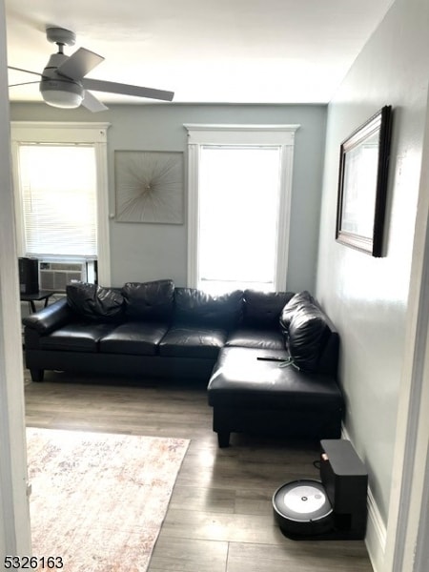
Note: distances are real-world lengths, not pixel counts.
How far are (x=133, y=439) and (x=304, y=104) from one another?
137 inches

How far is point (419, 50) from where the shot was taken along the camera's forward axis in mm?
1655

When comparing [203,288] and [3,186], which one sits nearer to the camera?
[3,186]

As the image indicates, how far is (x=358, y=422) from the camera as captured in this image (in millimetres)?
2414

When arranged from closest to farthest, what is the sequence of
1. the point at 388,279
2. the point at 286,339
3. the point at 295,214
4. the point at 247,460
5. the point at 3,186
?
the point at 3,186 → the point at 388,279 → the point at 247,460 → the point at 286,339 → the point at 295,214

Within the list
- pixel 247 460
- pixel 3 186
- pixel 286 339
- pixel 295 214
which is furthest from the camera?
pixel 295 214

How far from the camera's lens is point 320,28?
2.44 metres

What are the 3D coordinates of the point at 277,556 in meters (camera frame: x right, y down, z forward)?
(0.30, 1.28, 2.00)

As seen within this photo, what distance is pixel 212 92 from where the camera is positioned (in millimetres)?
3891

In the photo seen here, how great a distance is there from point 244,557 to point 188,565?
27cm

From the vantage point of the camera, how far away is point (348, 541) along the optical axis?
82.9 inches

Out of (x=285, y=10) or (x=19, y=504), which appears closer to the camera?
(x=19, y=504)

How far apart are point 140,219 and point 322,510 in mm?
3380

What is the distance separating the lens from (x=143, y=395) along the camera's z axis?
3.73 metres

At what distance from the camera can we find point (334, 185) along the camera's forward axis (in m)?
3.61

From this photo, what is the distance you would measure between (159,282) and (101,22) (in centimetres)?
253

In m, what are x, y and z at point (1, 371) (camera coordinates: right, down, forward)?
(-0.46, 0.18, 0.91)

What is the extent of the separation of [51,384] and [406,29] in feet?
12.2

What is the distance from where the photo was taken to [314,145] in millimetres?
4312

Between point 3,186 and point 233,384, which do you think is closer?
point 3,186

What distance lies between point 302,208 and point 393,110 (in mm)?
2491

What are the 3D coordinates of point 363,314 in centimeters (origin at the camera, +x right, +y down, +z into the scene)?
(84, 16, 238)

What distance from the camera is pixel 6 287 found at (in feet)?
2.97
